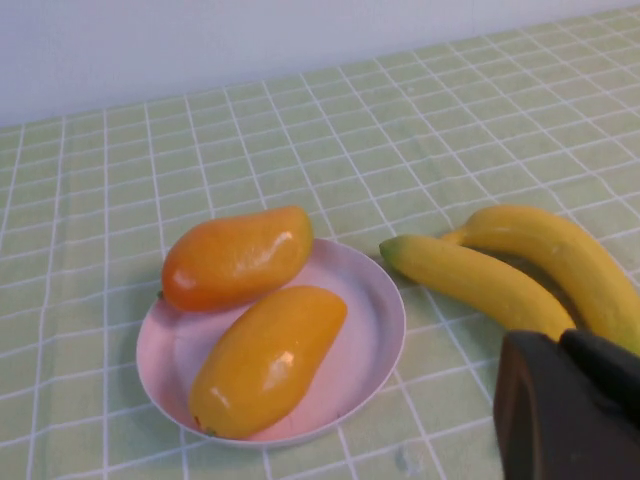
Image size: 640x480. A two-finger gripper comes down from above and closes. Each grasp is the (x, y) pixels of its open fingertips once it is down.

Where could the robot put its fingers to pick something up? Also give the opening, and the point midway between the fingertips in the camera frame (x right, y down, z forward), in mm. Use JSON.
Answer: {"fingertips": [[471, 341], [539, 281]], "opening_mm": 78, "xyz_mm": [133, 44, 424]}

